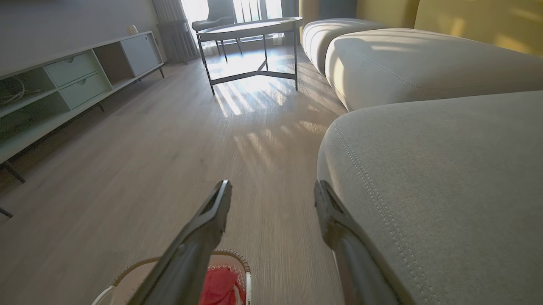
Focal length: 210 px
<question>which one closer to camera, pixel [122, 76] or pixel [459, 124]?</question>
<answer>Pixel [459, 124]</answer>
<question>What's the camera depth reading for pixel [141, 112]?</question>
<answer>Around 5.4 ft</answer>
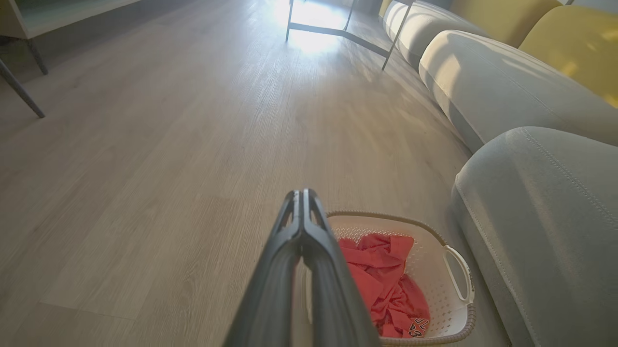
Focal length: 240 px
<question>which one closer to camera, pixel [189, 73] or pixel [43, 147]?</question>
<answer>Pixel [43, 147]</answer>
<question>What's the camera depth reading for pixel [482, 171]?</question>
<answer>Around 2.0 ft</answer>
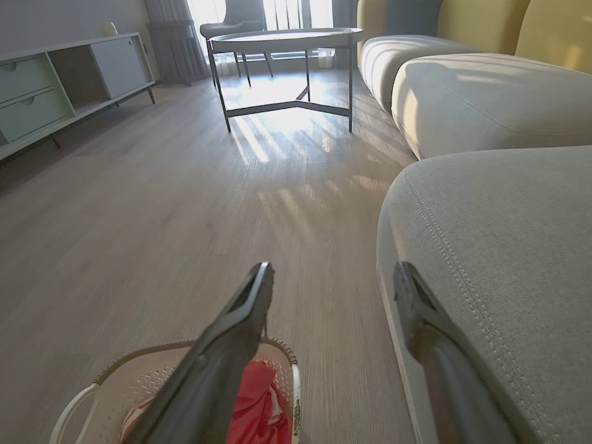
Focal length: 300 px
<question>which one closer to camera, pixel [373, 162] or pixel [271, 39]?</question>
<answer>Pixel [373, 162]</answer>
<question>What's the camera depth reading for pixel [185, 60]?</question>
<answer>Around 10.4 ft</answer>
